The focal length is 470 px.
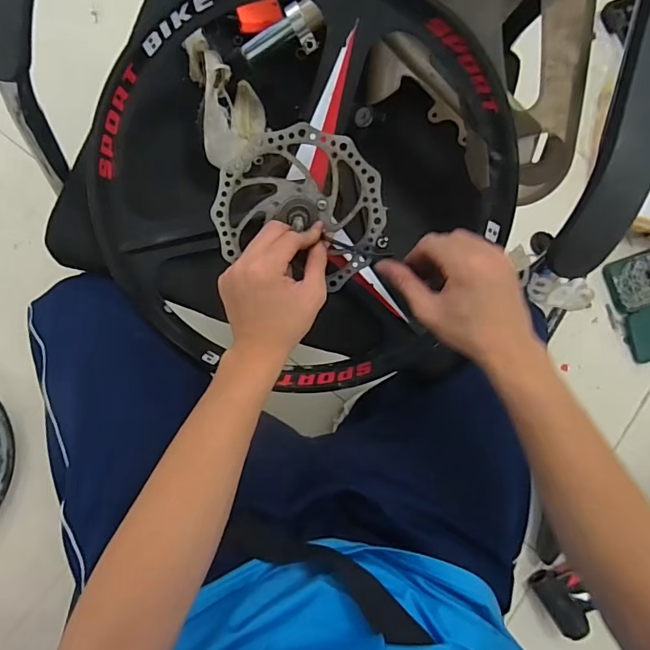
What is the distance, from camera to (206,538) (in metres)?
0.346

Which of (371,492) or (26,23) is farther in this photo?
(371,492)

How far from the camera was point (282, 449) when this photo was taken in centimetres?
52.2

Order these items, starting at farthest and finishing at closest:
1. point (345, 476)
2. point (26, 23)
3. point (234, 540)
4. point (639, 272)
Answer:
point (639, 272) > point (345, 476) > point (234, 540) > point (26, 23)

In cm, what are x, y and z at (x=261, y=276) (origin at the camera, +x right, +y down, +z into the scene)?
(-5.1, -3.9, 36.8)

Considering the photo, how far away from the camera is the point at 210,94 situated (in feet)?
1.423

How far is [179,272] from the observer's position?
504 mm

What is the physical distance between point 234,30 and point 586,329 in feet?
3.201

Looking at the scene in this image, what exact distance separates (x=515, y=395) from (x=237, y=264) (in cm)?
24.3

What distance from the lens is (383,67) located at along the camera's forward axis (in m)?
0.483

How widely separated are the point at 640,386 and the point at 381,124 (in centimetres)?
97.1

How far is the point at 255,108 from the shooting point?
0.527m

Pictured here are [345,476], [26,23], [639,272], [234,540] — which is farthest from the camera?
[639,272]

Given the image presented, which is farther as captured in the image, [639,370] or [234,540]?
[639,370]

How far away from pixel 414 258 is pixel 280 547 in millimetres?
303

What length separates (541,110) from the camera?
1.564 feet

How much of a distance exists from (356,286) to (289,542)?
269 millimetres

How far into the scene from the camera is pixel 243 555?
445mm

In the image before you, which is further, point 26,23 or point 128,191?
point 128,191

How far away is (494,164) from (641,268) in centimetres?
88.5

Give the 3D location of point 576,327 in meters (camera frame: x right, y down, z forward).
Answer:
(0.561, 0.004, 1.112)

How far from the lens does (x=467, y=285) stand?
1.230 ft

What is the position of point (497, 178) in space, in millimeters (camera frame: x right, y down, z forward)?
(165, -142, 469)
